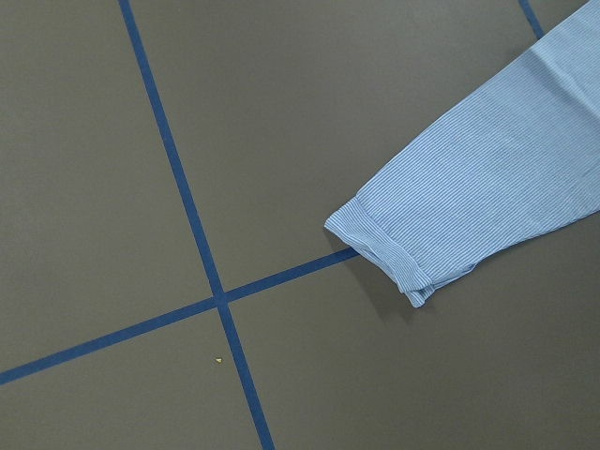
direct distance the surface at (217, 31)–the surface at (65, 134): 181 millimeters.
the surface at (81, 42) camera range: 436 millimeters.
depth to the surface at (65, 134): 418 millimeters.
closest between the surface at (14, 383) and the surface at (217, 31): The surface at (14, 383).
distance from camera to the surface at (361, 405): 382 millimeters.
